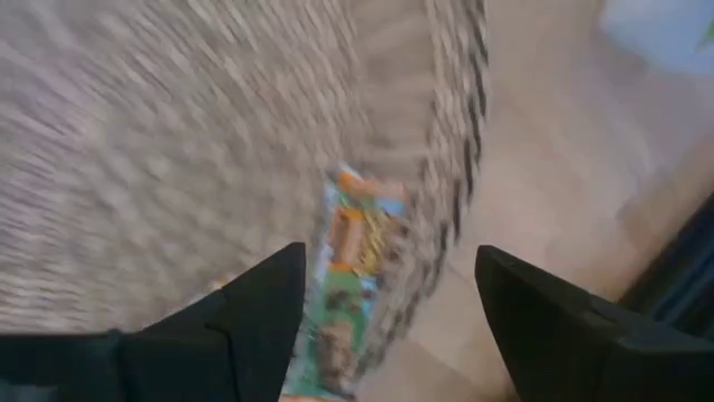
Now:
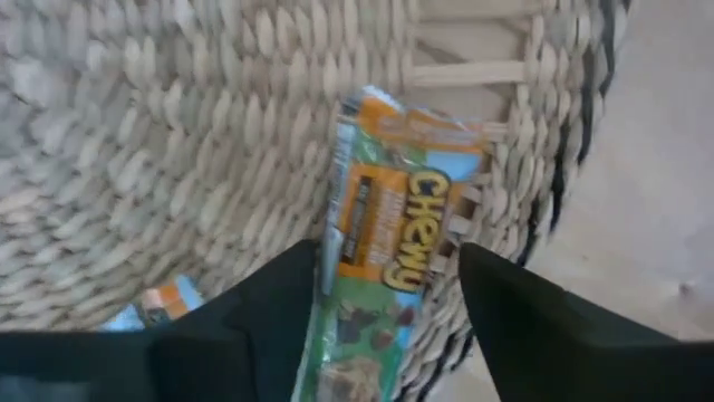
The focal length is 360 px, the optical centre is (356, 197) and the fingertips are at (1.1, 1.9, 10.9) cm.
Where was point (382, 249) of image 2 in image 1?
[354, 253]
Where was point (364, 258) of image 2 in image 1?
[344, 259]
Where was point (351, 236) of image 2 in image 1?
[337, 246]
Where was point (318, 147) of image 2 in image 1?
[313, 199]
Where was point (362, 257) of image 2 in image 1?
[343, 258]
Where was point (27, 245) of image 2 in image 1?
[144, 259]
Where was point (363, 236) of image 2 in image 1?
[344, 246]
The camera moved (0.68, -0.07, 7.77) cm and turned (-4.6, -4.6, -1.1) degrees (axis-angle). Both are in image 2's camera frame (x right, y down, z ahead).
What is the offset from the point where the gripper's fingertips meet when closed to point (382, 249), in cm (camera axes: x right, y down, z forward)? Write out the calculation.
Match in image 1: (354, 253)
Lens distortion: small
Corrected for the turn = (354, 253) rotated by (4.6, 4.6, 1.1) degrees = (382, 224)
Shift in y = 224 − 249 = -25 px
Pixels from centre = 224 − 197 = 27 px
Depth = (focal length × move down − pixels from centre × move ahead) / shift = (360 × (-0.07) − 27 × 7.77) / (-25) = (-25.2 − 209.79) / (-25) = -234.99 / (-25) = 9.4 cm
Right of the camera = (x − centre x) × depth / focal length = (382 − 356) × 9.4 / 360 = 0.7 cm
Down from the camera = (y − centre y) × depth / focal length = (249 − 197) × 9.4 / 360 = 1.4 cm
From the fingertips = (right, down, depth) − fingertips = (0.7, 1.4, 9.4) − (1.1, 1.9, 10.9) = (-0.4, -0.5, -1.5) cm
Between the fingers? maybe
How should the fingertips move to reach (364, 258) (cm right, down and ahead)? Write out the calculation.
Match in image 1: (344, 259)
Lens distortion: small
Corrected for the turn = (344, 259) rotated by (4.6, 4.6, 1.1) degrees = (372, 230)
Shift in y = 230 − 258 = -28 px
Pixels from centre = 230 − 197 = 33 px
Depth = (focal length × move down − pixels from centre × move ahead) / shift = (360 × (-0.07) − 33 × 7.77) / (-28) = (-25.2 − 256.41) / (-28) = -281.61 / (-28) = 10.1 cm
Right of the camera = (x − centre x) × depth / focal length = (364 − 356) × 10.1 / 360 = 0.2 cm
Down from the camera = (y − centre y) × depth / focal length = (258 − 197) × 10.1 / 360 = 1.7 cm
From the fingertips = (right, down, depth) − fingertips = (0.2, 1.7, 10.1) − (1.1, 1.9, 10.9) = (-0.9, -0.2, -0.8) cm
Between the fingers? yes
